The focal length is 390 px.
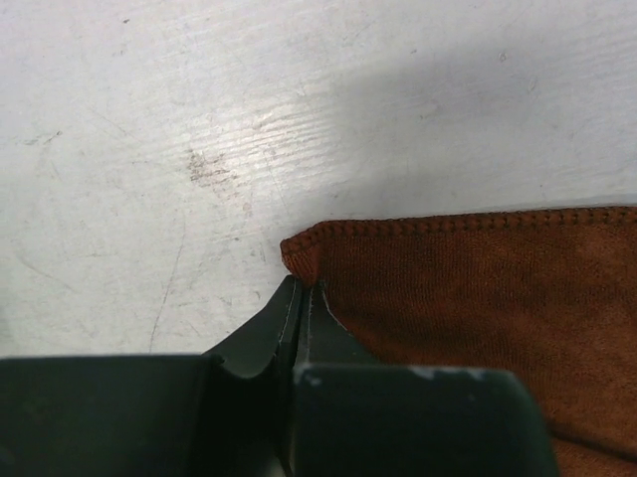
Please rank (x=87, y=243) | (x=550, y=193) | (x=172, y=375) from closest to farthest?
(x=172, y=375) → (x=550, y=193) → (x=87, y=243)

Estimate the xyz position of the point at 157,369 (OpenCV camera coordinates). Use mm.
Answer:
(-13, 11, 33)

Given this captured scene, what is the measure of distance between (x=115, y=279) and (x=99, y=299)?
0.013m

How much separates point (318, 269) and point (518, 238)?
2.86 inches

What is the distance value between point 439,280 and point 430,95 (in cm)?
6.6

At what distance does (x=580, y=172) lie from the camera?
0.132 meters

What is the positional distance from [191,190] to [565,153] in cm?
13.3

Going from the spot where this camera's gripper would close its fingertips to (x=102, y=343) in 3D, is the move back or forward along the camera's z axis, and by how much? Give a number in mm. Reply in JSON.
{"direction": "forward", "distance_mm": 21}

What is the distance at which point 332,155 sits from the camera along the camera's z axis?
0.139m

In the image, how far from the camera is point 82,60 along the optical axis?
0.140 metres

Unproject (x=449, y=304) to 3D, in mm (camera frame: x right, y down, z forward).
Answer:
(50, 23, 147)

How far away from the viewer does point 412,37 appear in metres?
0.127

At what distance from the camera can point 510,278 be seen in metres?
0.142

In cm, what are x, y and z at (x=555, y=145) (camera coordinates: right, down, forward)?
(8.1, -3.3, 13.0)

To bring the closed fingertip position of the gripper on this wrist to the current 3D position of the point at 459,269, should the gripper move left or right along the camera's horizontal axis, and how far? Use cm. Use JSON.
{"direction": "right", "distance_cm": 5.7}

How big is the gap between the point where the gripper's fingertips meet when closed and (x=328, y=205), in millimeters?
33

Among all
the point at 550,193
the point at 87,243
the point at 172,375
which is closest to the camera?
the point at 172,375

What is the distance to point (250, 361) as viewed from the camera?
7.4cm

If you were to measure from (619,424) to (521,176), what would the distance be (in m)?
0.106

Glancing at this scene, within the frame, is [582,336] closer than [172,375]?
No

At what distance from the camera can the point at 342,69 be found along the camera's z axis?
0.132 metres

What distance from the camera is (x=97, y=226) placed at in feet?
0.513

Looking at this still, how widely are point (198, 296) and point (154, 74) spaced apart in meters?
0.086

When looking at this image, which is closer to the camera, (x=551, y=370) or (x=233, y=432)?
(x=233, y=432)

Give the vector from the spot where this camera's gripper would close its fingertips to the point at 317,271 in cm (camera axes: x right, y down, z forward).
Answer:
(0.5, -0.6, -0.1)

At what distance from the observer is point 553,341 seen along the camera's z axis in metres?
0.146
